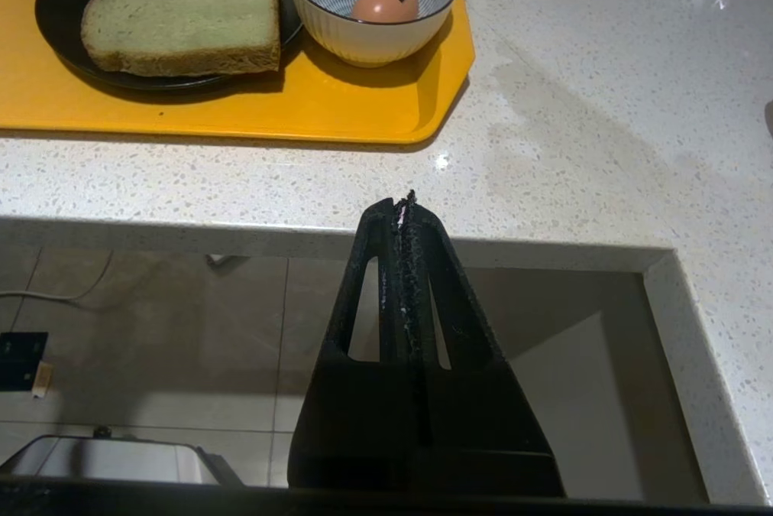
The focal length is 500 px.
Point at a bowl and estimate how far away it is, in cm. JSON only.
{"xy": [370, 44], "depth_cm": 32.8}
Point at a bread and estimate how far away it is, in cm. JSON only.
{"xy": [176, 25], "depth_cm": 33.8}
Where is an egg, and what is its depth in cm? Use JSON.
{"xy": [387, 4], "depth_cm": 34.2}
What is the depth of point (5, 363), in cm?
105.8
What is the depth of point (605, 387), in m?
0.429
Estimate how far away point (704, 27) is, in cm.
43.7
